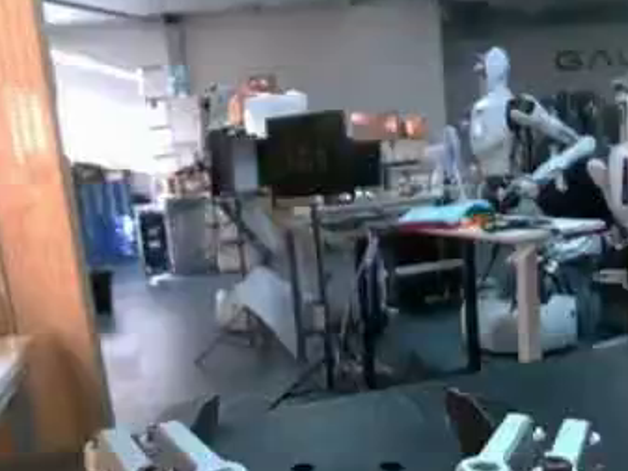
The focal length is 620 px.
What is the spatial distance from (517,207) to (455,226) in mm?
1128

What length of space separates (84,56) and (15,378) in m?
6.170

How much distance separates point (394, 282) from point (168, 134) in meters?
3.427

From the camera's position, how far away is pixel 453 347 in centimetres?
344.8

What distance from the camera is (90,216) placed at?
659.7 cm

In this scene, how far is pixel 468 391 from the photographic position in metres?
0.675

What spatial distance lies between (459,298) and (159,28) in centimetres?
445.7

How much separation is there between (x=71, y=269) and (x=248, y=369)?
2.429 m

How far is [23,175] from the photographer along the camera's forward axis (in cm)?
110.2

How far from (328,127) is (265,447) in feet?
6.406

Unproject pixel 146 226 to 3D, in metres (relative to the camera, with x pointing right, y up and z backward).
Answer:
(-1.842, 0.098, -6.747)

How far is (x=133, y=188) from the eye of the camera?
669.5 centimetres

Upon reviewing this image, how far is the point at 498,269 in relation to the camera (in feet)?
11.892

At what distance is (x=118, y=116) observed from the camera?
656.8 cm

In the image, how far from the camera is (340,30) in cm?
690.4

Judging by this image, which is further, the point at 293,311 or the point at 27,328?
the point at 293,311

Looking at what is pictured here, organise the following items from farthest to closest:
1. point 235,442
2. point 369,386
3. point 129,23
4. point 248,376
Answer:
point 129,23
point 248,376
point 369,386
point 235,442

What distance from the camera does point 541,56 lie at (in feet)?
22.845

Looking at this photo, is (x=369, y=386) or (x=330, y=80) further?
(x=330, y=80)

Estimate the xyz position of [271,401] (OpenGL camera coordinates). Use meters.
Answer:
(-0.202, -0.785, -2.882)

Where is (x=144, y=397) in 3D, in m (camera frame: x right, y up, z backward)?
(-0.867, -0.831, -3.104)

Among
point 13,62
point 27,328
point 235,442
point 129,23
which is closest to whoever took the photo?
point 235,442

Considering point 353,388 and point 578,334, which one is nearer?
point 353,388
